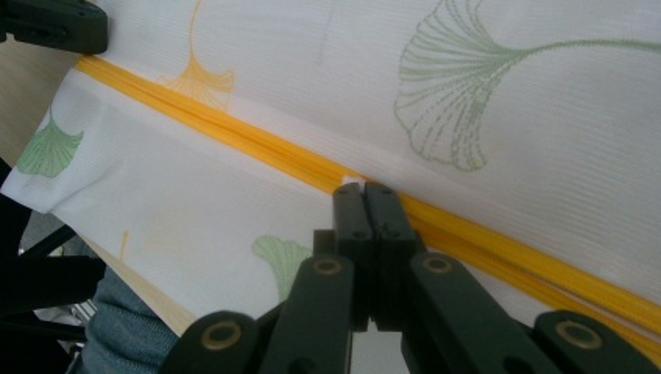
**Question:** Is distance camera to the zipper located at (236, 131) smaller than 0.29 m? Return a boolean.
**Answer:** true

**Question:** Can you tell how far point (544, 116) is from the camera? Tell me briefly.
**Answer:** That's 0.099 m.

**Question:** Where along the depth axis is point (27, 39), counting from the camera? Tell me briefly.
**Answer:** Maybe 0.171 m.

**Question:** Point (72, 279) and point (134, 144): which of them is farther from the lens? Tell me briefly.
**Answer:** Probably point (72, 279).

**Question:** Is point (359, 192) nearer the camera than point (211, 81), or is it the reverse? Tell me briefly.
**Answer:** Point (359, 192) is nearer the lens.

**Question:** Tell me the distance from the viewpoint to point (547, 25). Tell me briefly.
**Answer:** Somewhere near 0.098 m.

